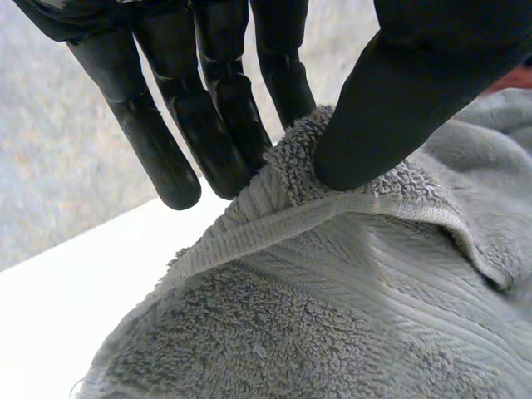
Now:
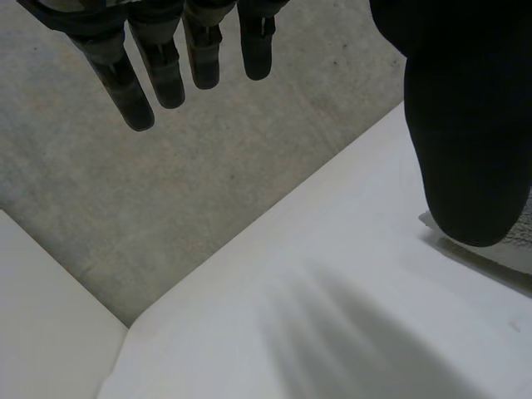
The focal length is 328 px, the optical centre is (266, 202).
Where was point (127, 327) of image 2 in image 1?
out of view
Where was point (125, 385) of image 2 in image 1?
out of view
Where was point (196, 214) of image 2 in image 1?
[44, 199]
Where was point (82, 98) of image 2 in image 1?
out of view
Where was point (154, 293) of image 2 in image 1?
out of view
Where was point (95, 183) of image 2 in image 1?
out of view
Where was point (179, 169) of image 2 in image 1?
[33, 145]
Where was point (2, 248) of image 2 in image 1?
out of view
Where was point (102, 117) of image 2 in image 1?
out of view
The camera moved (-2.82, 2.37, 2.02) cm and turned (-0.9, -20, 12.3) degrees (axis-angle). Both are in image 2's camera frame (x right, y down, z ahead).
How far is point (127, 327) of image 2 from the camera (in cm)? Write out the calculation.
Same point in image 1: out of view, so can't triangulate
Depth ≈ 66.3 cm
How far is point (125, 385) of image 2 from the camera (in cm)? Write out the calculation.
Same point in image 1: out of view, so can't triangulate
Depth ≈ 43.6 cm
